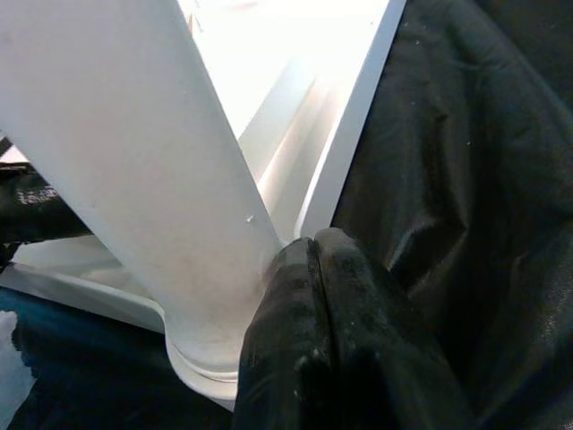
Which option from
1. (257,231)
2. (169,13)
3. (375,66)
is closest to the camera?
(169,13)

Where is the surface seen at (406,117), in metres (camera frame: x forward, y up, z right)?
(0.211, 0.053, 0.069)

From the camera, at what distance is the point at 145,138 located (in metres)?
0.063

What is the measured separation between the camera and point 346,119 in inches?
7.76

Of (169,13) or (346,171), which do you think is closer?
(169,13)

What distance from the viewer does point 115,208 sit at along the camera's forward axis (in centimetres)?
7.0

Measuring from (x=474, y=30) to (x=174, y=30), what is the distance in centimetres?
26.1

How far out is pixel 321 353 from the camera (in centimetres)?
5.7

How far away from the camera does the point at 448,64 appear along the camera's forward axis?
0.790ft

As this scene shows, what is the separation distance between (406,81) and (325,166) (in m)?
0.106

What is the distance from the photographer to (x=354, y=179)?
0.191 m

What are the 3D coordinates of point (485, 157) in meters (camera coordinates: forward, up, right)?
(0.183, 0.026, 0.100)

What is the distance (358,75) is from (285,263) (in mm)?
163

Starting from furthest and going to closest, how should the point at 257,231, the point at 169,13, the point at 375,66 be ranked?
the point at 375,66, the point at 257,231, the point at 169,13

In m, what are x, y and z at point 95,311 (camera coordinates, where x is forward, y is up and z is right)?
(0.175, -0.049, -0.092)

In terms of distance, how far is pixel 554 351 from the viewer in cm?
11.7

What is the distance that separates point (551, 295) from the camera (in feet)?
0.426

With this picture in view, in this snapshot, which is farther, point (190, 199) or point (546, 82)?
point (546, 82)

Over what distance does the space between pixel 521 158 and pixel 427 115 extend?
57 millimetres

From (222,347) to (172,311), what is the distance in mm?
18

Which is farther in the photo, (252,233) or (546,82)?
(546,82)

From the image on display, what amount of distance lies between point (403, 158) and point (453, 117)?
44mm

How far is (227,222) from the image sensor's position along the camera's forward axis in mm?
80
